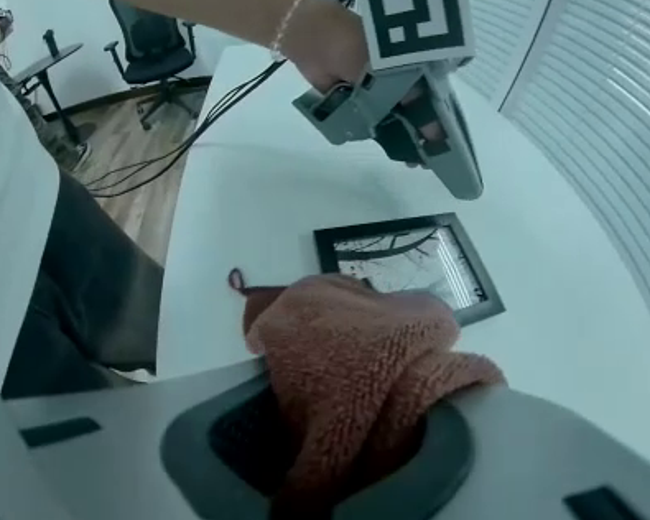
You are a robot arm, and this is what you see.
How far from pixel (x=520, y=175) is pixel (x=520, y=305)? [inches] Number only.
8.8
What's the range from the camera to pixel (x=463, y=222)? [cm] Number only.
25.8
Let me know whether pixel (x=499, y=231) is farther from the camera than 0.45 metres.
nope
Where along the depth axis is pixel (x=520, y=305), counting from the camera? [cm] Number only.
21.3
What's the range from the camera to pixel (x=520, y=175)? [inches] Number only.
12.1
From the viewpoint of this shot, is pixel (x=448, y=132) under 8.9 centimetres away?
nope
